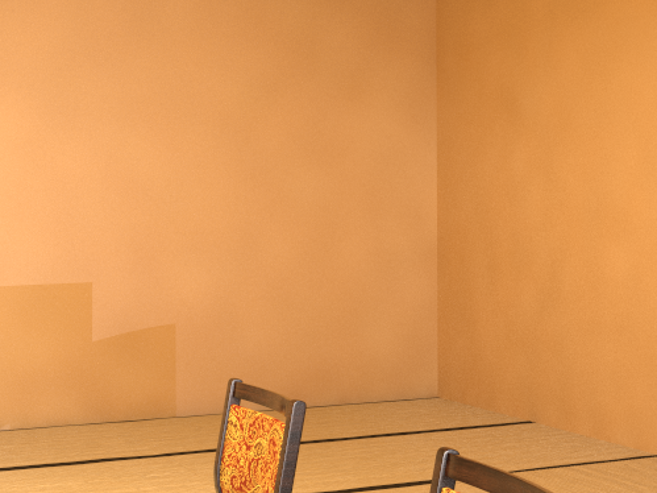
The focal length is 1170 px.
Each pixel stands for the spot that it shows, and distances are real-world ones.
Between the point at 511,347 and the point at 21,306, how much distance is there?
239 cm

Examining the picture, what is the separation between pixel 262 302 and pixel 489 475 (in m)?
4.25

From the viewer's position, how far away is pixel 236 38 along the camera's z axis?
19.8ft

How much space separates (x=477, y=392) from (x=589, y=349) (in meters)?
1.05

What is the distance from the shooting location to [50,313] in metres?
5.68

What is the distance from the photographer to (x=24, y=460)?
482cm

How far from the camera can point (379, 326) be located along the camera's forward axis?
6.36 metres

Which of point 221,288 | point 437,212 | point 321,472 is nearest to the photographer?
point 321,472

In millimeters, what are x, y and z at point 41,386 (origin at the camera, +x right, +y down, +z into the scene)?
(-1379, 677, 5662)

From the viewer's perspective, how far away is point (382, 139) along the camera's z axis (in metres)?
6.35

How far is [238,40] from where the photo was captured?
6.04 meters

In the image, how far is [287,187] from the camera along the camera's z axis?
20.2ft

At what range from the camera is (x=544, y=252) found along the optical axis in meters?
5.50

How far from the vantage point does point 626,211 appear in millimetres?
4916

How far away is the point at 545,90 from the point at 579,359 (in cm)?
127

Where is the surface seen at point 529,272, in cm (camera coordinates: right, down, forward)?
(98, 12, 561)

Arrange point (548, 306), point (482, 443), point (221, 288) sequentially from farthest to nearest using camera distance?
point (221, 288)
point (548, 306)
point (482, 443)

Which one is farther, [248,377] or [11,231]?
[248,377]

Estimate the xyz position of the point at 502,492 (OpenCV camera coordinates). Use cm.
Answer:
(28, 39, 184)

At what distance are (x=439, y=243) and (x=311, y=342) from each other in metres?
0.92

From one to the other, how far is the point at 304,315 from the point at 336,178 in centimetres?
75

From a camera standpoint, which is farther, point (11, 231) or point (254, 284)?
point (254, 284)

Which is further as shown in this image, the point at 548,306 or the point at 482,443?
the point at 548,306
